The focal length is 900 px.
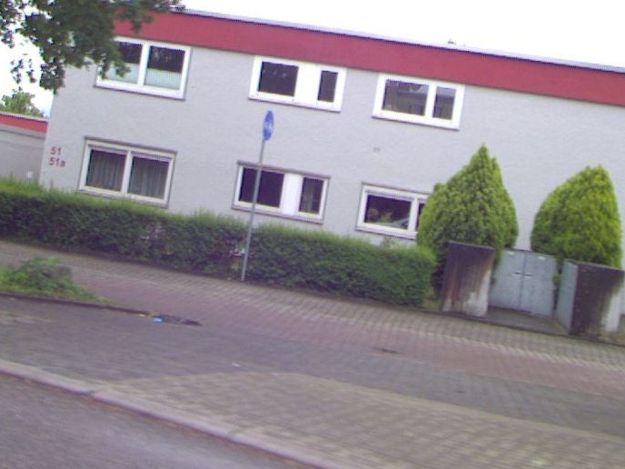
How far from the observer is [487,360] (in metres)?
12.9

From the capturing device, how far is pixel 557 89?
2119 cm

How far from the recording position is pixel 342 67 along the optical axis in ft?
72.0

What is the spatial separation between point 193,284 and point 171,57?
12629 mm

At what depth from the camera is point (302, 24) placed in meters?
21.9

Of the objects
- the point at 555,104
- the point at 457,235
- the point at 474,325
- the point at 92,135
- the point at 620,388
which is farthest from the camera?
the point at 92,135

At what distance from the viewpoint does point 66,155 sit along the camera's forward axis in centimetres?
2301

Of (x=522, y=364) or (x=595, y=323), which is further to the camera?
(x=595, y=323)

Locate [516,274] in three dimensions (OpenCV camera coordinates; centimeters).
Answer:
(423, 79, 1893)

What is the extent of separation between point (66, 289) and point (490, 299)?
8.33m

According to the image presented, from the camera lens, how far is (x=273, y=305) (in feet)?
49.6

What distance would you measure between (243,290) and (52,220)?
15.1 feet

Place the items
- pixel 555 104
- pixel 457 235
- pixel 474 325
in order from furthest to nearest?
pixel 555 104, pixel 457 235, pixel 474 325

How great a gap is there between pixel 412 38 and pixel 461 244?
6.58 m

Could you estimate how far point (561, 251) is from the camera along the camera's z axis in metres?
18.7

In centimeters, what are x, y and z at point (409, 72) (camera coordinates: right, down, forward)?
(233, -379, 2165)

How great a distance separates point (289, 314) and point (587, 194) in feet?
25.4

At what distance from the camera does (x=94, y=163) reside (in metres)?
23.4

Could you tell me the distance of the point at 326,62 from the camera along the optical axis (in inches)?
863

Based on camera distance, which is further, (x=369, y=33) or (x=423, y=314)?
(x=369, y=33)

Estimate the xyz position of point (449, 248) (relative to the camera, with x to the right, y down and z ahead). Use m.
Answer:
(2.82, 0.26, 18.73)

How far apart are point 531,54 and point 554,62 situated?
0.59 m

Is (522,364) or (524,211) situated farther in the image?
(524,211)
